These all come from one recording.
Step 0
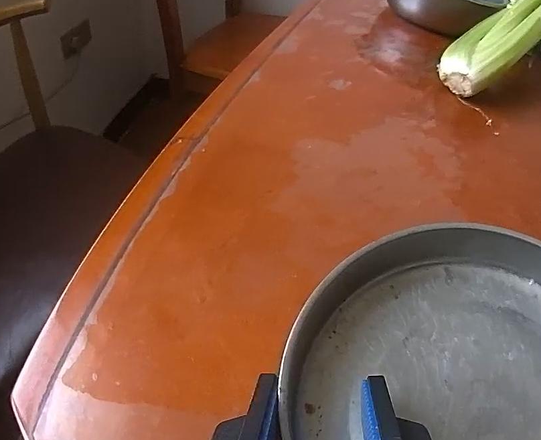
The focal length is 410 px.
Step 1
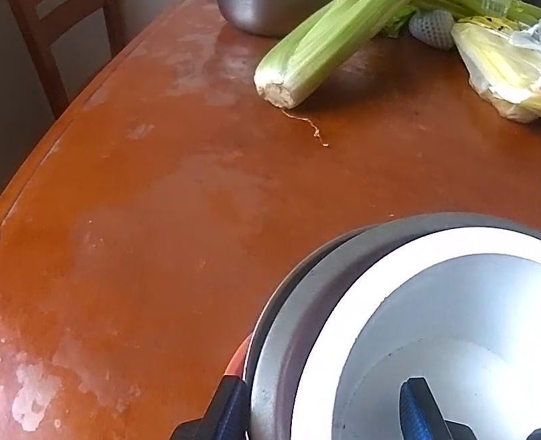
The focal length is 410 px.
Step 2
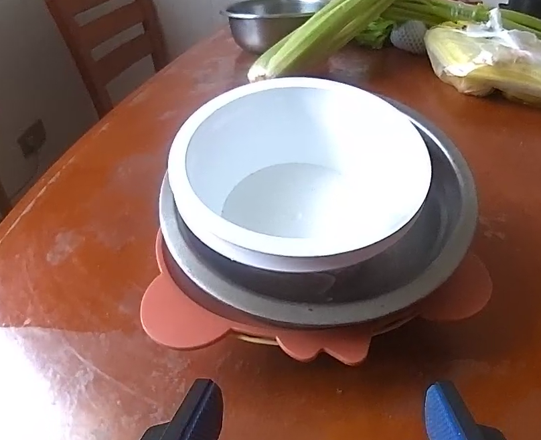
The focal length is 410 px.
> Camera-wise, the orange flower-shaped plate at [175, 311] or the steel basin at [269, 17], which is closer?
That's the orange flower-shaped plate.
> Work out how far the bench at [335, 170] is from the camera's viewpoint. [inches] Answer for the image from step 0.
I'd estimate 10.0 in.
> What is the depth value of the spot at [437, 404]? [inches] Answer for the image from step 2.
Estimated at 3.9 in.
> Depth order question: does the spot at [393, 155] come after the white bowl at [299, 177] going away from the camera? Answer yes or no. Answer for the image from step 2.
no
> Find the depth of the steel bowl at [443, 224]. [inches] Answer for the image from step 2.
It's 6.8 in away.
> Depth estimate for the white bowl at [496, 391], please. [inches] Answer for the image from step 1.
Estimated at 4.7 in.
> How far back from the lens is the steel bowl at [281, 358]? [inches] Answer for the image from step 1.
I'd say 3.8 in.
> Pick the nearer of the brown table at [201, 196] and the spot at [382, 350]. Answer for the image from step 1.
The spot at [382, 350] is closer to the camera.
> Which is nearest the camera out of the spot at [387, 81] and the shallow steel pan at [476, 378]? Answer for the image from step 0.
The closer one is the shallow steel pan at [476, 378].
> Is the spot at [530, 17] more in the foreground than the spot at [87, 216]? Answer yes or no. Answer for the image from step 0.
yes
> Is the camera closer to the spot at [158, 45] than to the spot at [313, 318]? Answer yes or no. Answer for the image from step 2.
no
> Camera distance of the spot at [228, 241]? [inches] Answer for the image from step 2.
It's roughly 5.6 in from the lens.
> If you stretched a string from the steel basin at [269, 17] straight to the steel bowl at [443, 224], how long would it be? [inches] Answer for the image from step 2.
About 16.3 in, straight-line.
